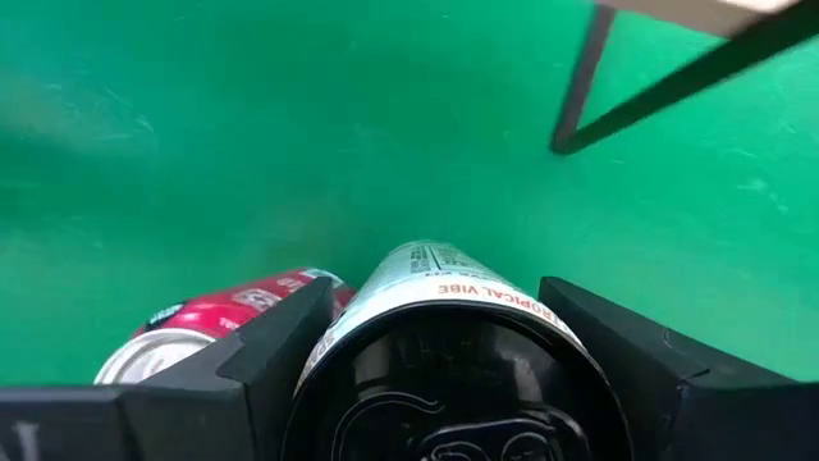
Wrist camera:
### Along the gripper frame's vertical axis, how far is the thin black shelf leg at (582, 88) from where the gripper points (meters)? Digits only. Positive means up.
+0.048

### how far in front of the tool tip is the thin black shelf leg at (582, 88), along the approach
Give it in meters. Digits only.
0.168

### Would the gripper have to move left or right to meet the thin black shelf leg at (582, 88)?
right

### Can you tell me how I should move the hand, sideways, vertically and forward or back, to get to the silver can at (435, 288) (meters)? Digits only. Count right and up and forward as positive.
-0.006, +0.019, -0.028

